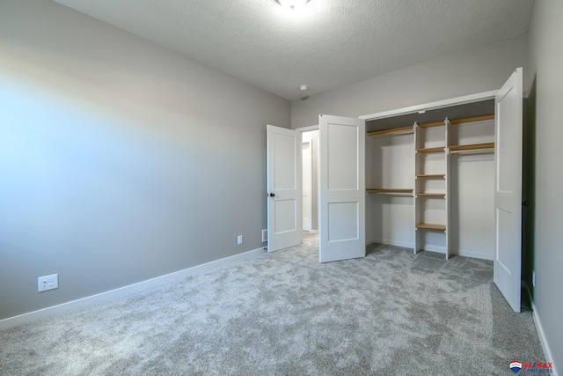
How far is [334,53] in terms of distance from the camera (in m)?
2.88

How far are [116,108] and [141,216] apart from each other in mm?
1095

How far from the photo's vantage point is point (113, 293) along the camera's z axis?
2.38m

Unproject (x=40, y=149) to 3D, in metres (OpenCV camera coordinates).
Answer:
(-1.97, -0.32, 2.00)

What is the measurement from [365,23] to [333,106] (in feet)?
5.41

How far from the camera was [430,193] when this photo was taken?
373cm

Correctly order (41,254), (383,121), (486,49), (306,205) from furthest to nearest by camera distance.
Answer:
(306,205)
(383,121)
(486,49)
(41,254)

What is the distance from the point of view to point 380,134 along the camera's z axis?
412 centimetres

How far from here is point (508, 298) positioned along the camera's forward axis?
7.01ft

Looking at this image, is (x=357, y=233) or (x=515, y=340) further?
(x=357, y=233)

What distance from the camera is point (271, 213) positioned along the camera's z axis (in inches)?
152

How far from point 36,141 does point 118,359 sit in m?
1.80

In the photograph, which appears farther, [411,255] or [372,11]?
[411,255]

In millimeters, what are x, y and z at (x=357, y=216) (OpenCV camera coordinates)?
(1112, 411, 3586)

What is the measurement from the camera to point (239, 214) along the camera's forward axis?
358 cm

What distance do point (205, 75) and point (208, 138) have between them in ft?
2.65

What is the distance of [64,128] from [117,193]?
0.69 metres

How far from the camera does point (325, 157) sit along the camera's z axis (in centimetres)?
337

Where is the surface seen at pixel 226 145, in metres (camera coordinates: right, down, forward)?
(-0.76, -0.58, 3.39)

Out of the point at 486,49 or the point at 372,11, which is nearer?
the point at 372,11

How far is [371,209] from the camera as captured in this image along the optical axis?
4426 millimetres

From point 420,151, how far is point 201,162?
321 cm

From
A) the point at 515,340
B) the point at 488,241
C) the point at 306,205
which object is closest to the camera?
the point at 515,340
